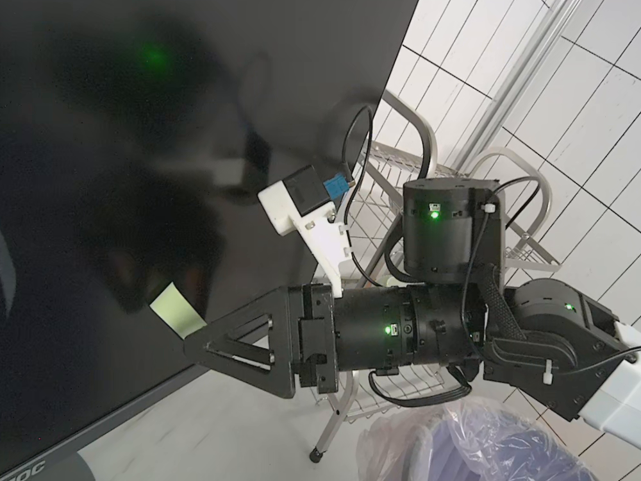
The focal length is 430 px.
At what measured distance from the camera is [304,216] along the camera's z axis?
0.894 ft

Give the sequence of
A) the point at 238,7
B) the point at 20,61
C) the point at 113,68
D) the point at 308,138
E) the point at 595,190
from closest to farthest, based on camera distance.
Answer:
the point at 20,61 → the point at 113,68 → the point at 238,7 → the point at 308,138 → the point at 595,190

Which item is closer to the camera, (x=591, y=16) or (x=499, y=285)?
(x=499, y=285)

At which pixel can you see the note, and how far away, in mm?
(177, 312), 282 mm

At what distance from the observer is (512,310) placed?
26.4 centimetres

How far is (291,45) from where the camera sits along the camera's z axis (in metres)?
0.25

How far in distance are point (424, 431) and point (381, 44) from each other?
262 millimetres

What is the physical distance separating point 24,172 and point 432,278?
20.4 centimetres

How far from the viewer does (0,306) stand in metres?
0.19

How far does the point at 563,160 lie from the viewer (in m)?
0.73

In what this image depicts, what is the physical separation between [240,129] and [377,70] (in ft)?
0.42

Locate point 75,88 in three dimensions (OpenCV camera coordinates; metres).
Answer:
(-0.093, -0.054, 0.176)

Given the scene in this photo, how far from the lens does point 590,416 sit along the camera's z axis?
0.23m

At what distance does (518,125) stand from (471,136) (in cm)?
8.6

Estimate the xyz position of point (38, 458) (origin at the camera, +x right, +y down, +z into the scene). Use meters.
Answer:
(-0.159, 0.116, 0.251)

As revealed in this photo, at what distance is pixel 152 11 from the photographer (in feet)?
0.60

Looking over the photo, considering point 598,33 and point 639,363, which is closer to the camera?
point 639,363

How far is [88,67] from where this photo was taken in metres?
0.17
